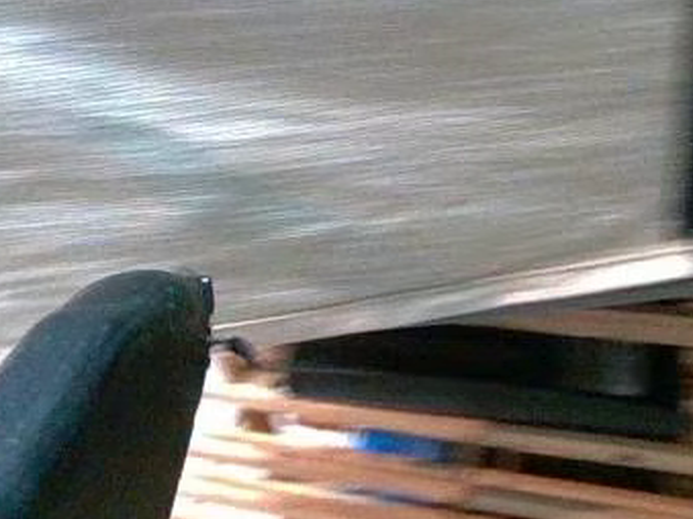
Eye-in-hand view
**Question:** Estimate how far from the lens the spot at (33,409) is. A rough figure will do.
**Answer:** Depth: 7 centimeters.

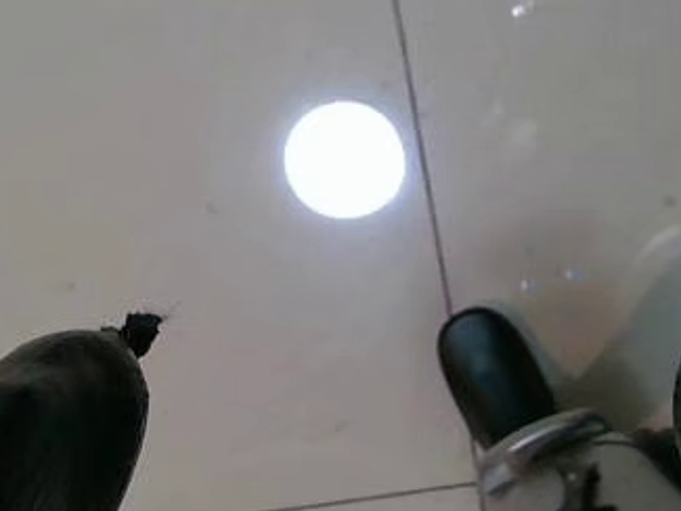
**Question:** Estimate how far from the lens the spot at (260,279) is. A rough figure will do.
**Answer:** Depth: 67 centimeters.

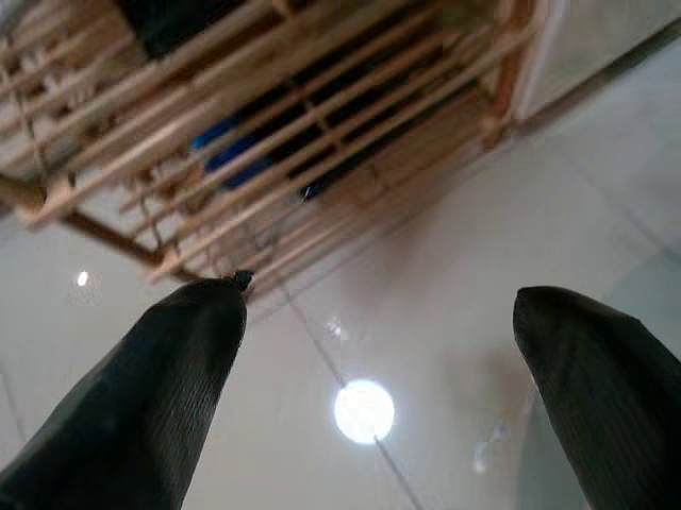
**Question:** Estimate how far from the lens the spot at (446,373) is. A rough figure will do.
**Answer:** Depth: 70 centimeters.

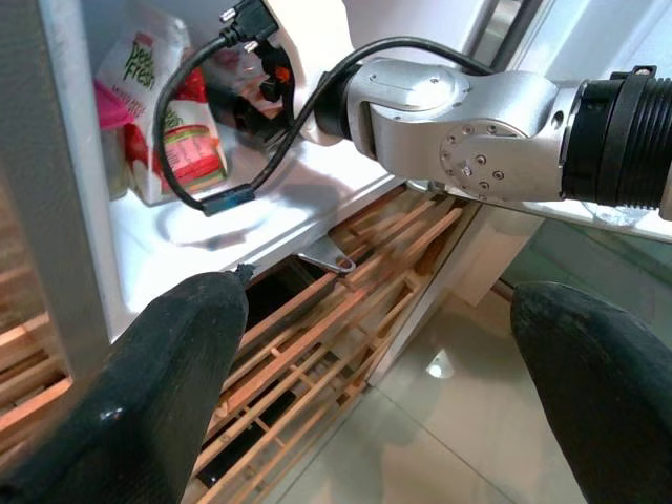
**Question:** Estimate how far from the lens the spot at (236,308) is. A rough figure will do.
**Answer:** Depth: 9 centimeters.

